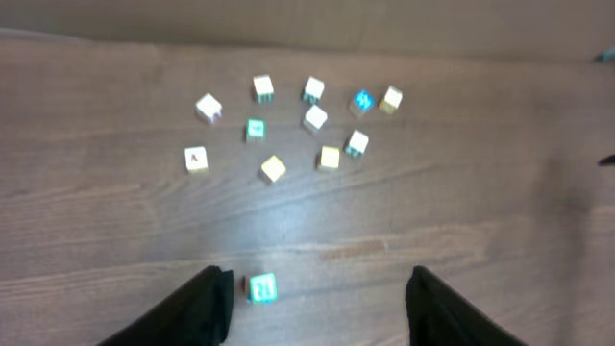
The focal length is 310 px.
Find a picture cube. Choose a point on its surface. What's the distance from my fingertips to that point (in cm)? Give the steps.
Where the fingertips would meet: pixel (305, 283), depth ≈ 9.5 cm
Picture cube: pixel (391, 100), depth ≈ 60.1 cm
Forward = object depth - fingertip depth = 60.1 - 9.5 = 50.6 cm
Right of the fingertips ≈ 16.0 cm
Down from the fingertips ≈ -17.4 cm
Total distance = √(forward² + right² + down²) = √(50.6² + 16.0² + (-17.4)²) = 55.8 cm
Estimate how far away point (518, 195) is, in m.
0.651
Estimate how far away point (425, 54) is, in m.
0.687
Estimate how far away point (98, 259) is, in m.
0.441
